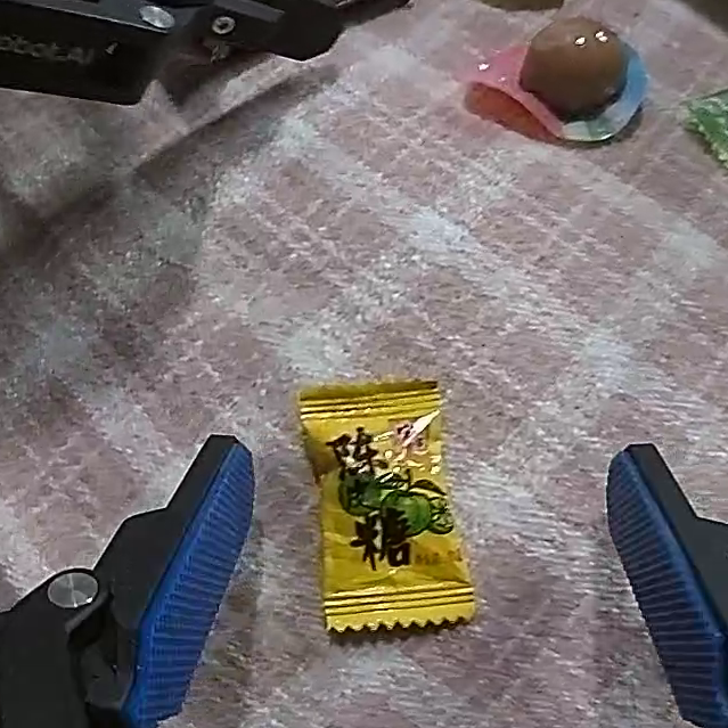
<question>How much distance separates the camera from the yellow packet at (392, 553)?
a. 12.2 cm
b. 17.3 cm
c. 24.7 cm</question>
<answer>a. 12.2 cm</answer>
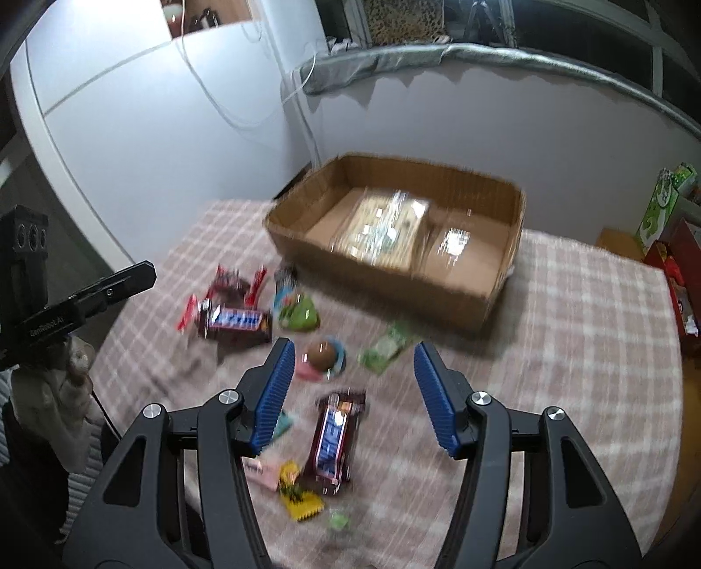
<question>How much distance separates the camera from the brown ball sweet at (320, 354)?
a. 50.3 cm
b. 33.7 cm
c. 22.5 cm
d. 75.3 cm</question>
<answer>c. 22.5 cm</answer>
